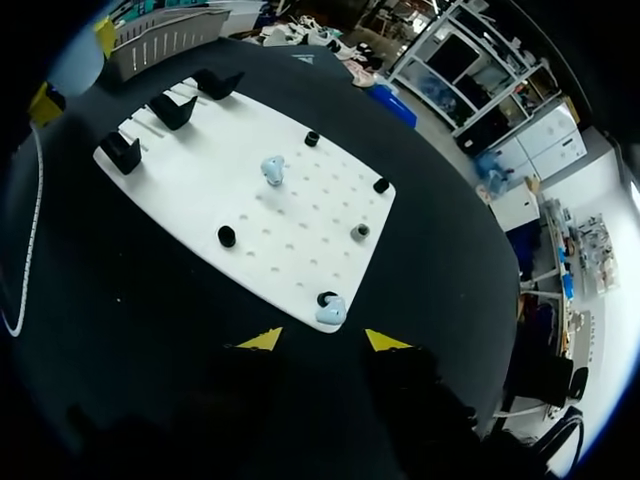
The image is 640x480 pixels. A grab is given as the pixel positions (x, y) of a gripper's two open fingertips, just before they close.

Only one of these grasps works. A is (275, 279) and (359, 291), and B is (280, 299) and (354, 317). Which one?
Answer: B

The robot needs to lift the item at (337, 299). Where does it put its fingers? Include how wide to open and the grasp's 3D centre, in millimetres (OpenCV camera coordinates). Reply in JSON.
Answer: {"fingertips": [[292, 280], [349, 340]], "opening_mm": 57, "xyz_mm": [-2, 40, 136]}

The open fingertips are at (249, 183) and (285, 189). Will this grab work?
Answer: Yes

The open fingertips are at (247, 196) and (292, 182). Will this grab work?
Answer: Yes

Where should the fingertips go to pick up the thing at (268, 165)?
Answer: [[244, 182], [291, 188]]

